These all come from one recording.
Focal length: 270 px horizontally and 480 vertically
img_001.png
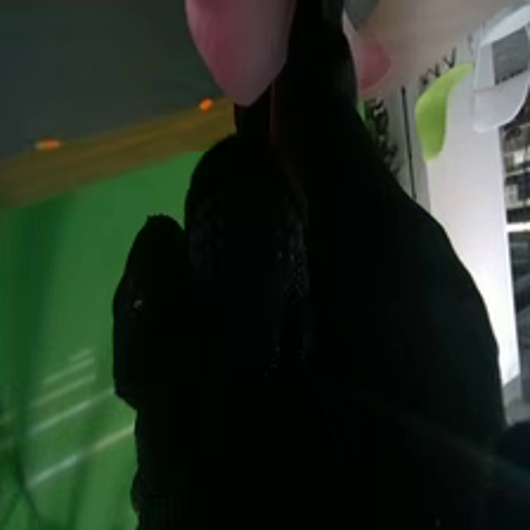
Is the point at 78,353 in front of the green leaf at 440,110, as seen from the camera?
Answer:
yes
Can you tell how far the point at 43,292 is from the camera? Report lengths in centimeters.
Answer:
107.3
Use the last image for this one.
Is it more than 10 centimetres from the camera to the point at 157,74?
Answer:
yes
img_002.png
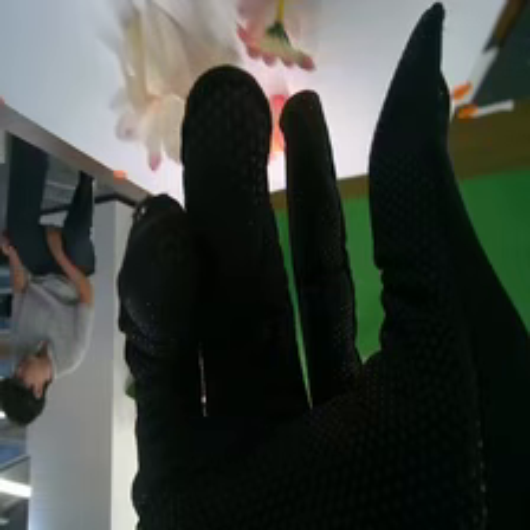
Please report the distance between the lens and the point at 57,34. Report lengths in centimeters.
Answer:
14.2
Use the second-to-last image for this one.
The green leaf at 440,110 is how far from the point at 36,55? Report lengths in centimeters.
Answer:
309.4
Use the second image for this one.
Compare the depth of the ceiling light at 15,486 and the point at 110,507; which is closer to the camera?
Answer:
point at 110,507
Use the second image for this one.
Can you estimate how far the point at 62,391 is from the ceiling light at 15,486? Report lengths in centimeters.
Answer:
135.2
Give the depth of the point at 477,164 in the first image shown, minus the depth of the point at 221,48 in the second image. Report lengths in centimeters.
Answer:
264.6
